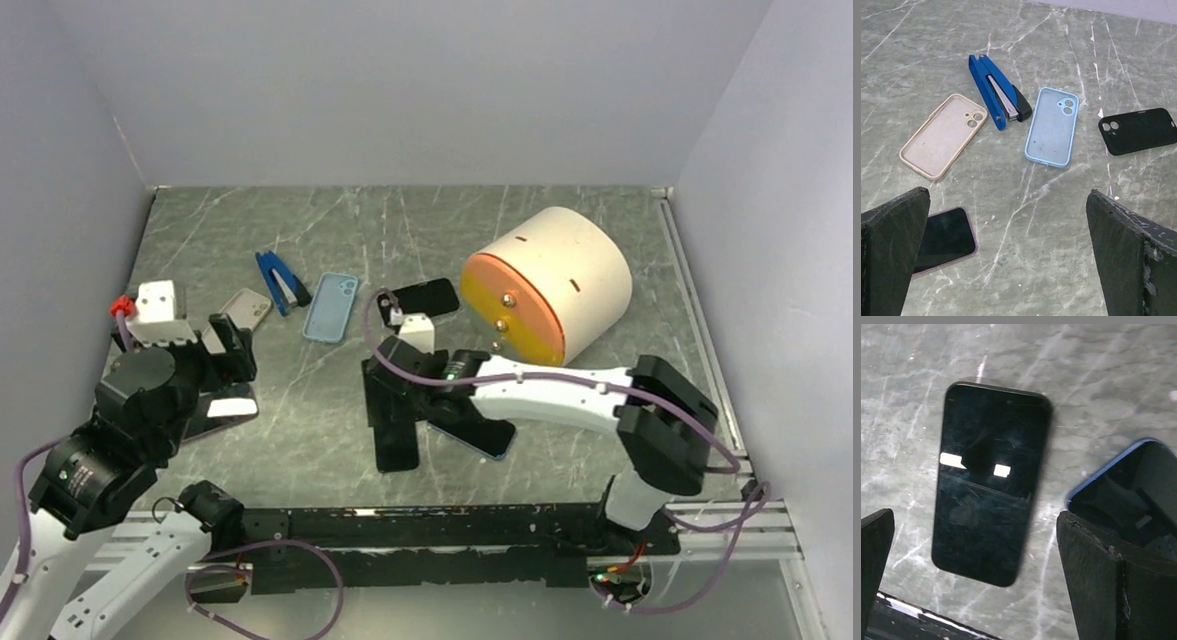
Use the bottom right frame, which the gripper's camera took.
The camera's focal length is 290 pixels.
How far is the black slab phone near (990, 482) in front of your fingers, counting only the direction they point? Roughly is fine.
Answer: Around 2 inches
